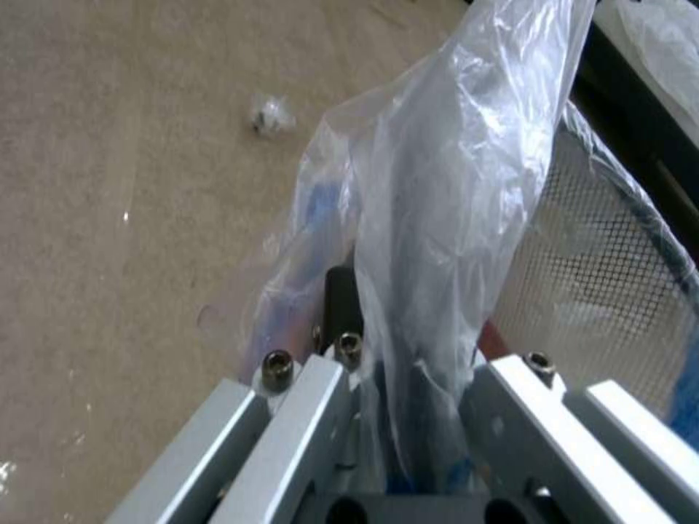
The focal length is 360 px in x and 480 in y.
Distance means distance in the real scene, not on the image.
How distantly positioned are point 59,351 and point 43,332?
0.03 meters

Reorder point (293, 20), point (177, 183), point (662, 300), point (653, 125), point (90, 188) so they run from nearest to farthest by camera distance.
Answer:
point (662, 300), point (90, 188), point (177, 183), point (293, 20), point (653, 125)

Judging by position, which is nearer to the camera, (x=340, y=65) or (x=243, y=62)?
(x=243, y=62)

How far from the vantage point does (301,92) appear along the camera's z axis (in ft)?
3.02

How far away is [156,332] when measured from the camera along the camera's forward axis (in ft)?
1.60

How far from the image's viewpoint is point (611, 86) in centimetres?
239.0

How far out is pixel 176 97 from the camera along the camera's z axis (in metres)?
0.70

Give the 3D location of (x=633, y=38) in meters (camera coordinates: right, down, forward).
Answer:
(1.827, -1.073, 2.266)

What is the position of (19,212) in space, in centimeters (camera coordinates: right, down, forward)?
(-44.5, -4.9, 47.2)

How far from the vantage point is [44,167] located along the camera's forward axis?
515 mm

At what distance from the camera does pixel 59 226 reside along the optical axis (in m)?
0.49

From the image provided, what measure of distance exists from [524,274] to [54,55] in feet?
2.57

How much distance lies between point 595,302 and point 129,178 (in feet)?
2.08

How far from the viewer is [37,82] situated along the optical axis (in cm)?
57.0

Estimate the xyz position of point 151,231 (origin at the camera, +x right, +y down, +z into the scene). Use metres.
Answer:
(-0.310, -0.034, 0.550)

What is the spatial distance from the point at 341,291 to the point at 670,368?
6.92 inches

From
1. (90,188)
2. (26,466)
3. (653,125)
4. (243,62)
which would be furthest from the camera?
(653,125)

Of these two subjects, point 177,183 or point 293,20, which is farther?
point 293,20

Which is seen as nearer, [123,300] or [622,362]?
[622,362]

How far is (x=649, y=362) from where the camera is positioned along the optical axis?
0.18 metres

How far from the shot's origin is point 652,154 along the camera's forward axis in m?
2.17

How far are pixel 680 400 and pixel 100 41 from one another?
0.89 m

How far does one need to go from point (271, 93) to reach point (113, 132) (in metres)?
0.36
